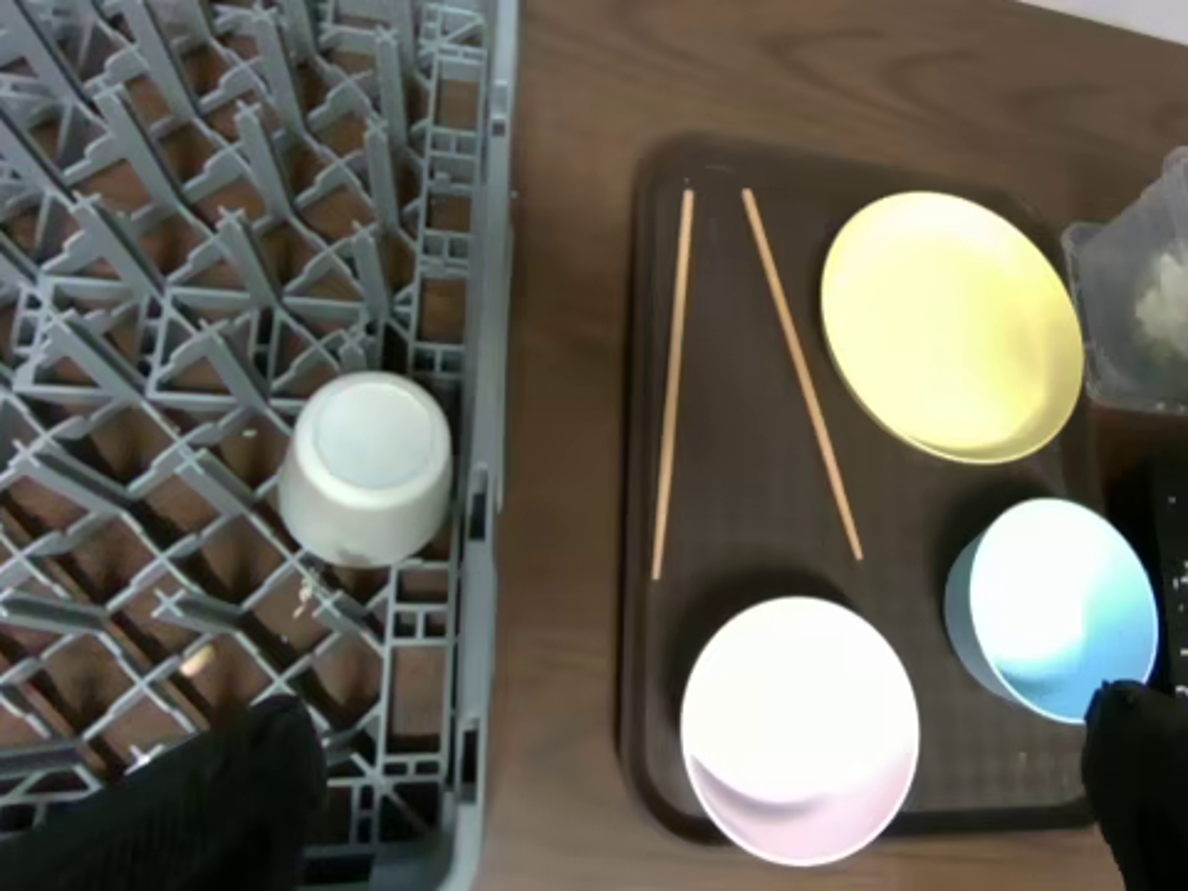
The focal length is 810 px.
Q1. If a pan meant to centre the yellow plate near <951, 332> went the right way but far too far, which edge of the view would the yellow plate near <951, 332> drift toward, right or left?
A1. left

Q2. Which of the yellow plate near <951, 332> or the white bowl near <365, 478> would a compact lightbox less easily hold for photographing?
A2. the yellow plate

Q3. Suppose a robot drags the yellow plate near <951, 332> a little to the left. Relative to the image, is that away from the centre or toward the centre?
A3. toward the centre

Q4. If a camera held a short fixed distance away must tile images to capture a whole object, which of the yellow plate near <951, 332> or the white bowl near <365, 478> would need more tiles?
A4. the yellow plate

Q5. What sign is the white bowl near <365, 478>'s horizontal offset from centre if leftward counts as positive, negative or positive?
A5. positive

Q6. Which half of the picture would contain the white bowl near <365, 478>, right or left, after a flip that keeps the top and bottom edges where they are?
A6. right

